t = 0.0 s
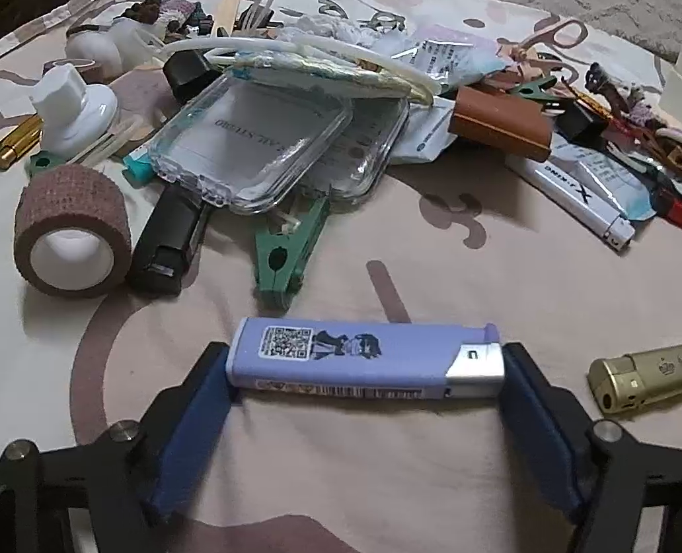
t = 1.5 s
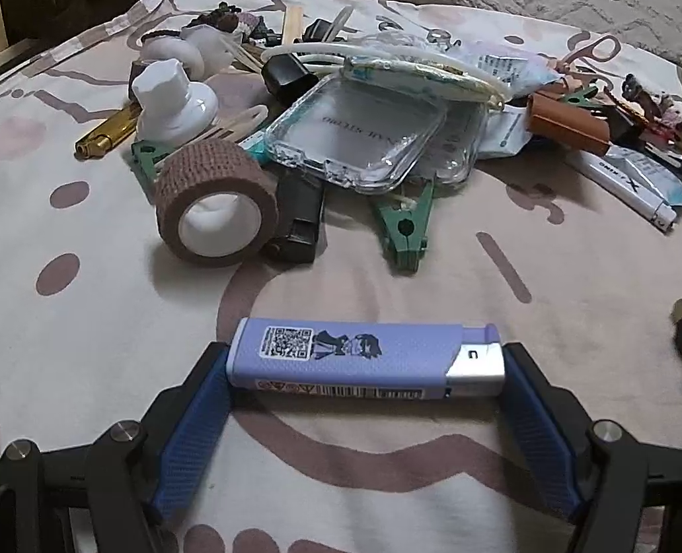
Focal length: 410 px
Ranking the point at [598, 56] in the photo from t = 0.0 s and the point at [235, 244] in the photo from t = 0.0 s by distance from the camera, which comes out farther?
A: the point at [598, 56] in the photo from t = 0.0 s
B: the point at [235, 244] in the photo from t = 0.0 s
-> A
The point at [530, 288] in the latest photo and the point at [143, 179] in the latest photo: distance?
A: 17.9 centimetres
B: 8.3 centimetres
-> A
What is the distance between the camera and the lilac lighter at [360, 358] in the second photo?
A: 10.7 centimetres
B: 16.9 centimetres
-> A
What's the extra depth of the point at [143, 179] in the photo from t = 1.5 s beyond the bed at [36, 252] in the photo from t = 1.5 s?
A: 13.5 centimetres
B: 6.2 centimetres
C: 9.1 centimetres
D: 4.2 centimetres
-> D
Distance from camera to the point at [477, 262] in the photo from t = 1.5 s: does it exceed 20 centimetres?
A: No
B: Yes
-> A
